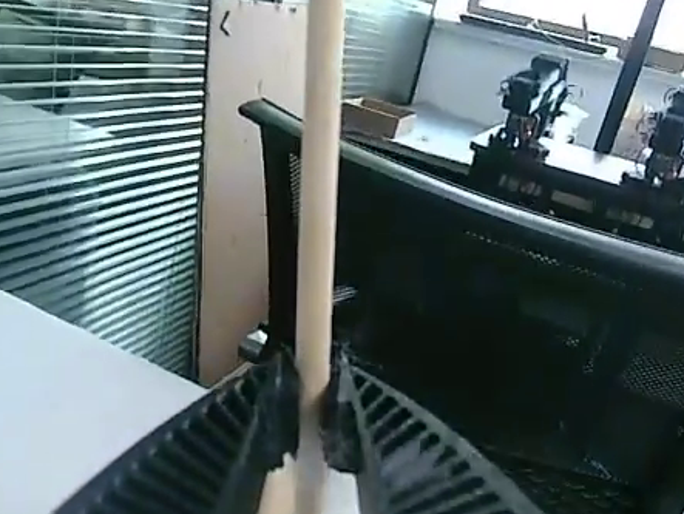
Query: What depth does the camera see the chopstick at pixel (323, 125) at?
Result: 12.3 centimetres
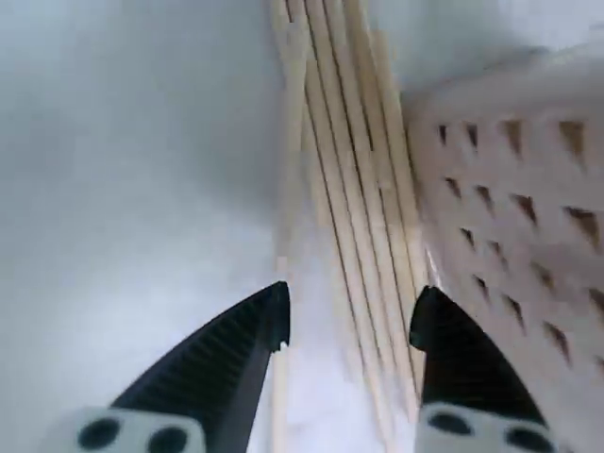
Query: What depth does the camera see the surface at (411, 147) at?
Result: 15.7 centimetres
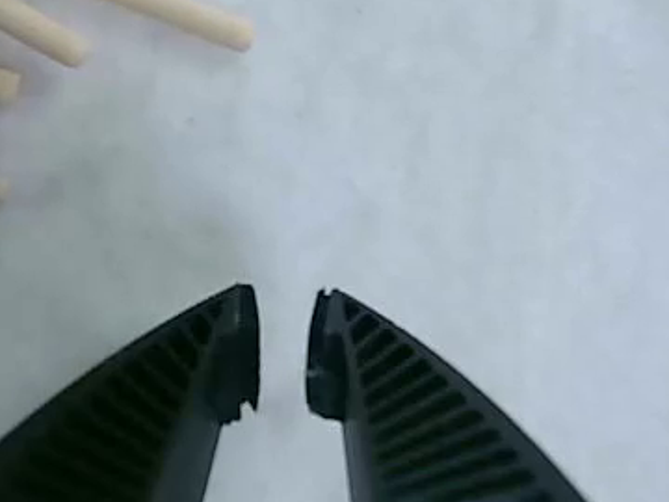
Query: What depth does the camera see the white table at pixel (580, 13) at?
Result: 16.9 centimetres
